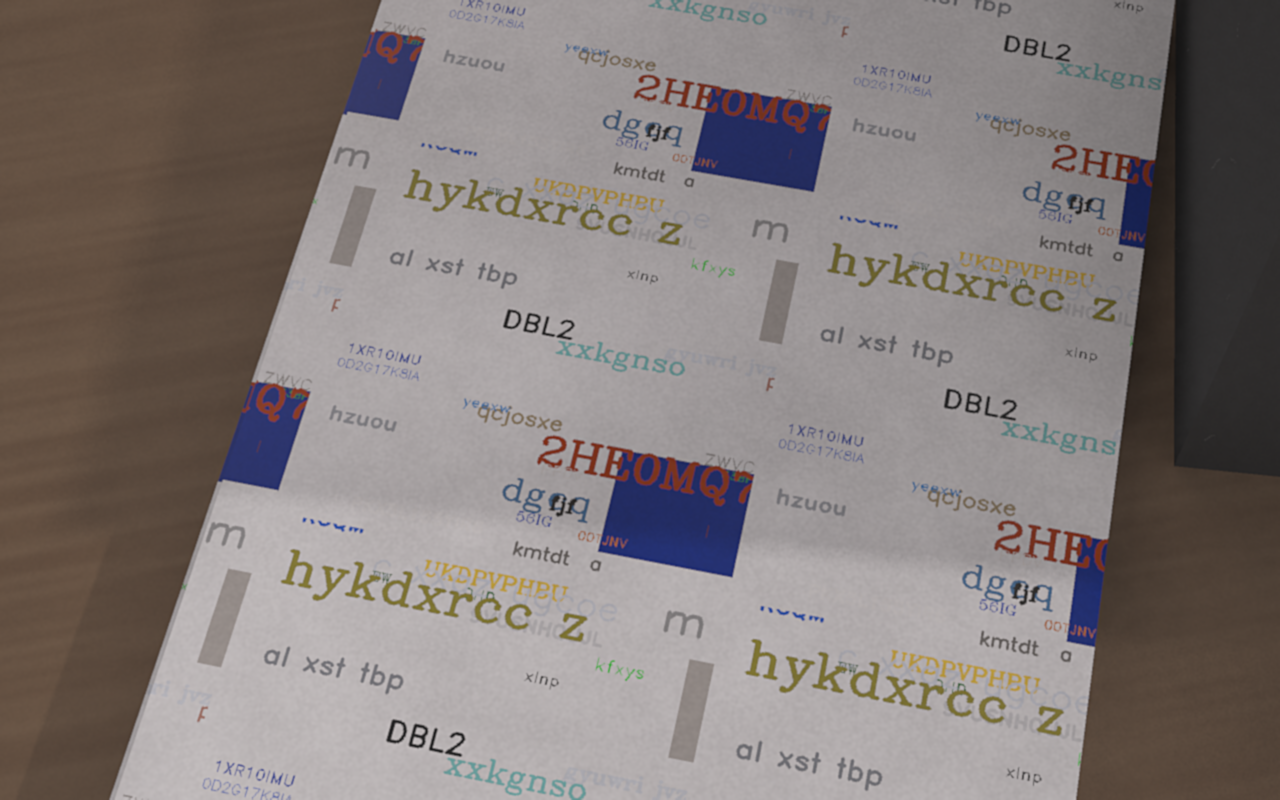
Input: The point at (398, 782) or the point at (627, 70), farther from camera? Answer in JSON.
Output: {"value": "point at (627, 70)"}
Input: So how far away from us is the point at (754, 518) in this picture (m)? Answer in JSON.
Output: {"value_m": 0.340}
Input: What's the camera's distance to the point at (896, 294) (m)? Answer in JSON.
Output: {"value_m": 0.359}
